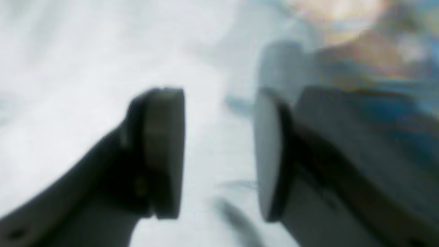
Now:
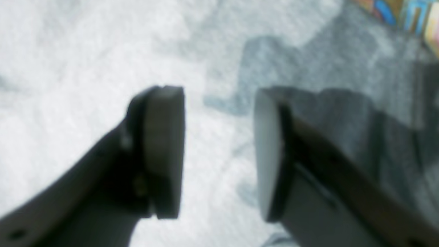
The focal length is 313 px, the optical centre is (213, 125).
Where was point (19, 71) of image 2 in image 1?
[22, 89]
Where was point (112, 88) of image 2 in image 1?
[90, 90]
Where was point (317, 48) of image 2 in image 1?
[235, 27]
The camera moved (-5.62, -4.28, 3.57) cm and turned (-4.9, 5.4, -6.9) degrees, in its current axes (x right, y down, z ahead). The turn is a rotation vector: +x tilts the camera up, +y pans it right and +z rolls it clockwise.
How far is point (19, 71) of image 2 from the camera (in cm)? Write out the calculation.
In image 1: (22, 89)
Lens distortion: small
Without the rotation = (22, 89) rotated by (4.9, -5.4, 6.9) degrees = (-17, 32)
Shift in y = 32 - 71 = -39 px
Pixels from centre = 32 - 125 = -93 px
Depth = (focal length × move down - pixels from centre × move ahead) / shift = (313 × (-4.28) - (-93) × 3.57) / (-39) = (-1339.64 - (-332.01)) / (-39) = -1007.63 / (-39) = 25.8 cm
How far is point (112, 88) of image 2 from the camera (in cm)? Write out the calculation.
In image 1: (90, 90)
Lens distortion: small
Without the rotation = (90, 90) rotated by (4.9, -5.4, 6.9) degrees = (59, 43)
Shift in x = 59 - 112 = -53 px
Pixels from centre = 59 - 213 = -154 px
Depth = (focal length × move right - pixels from centre × move ahead) / shift = (313 × (-5.62) - (-154) × 3.57) / (-53) = (-1759.06 - (-549.78)) / (-53) = -1209.28 / (-53) = 22.8 cm
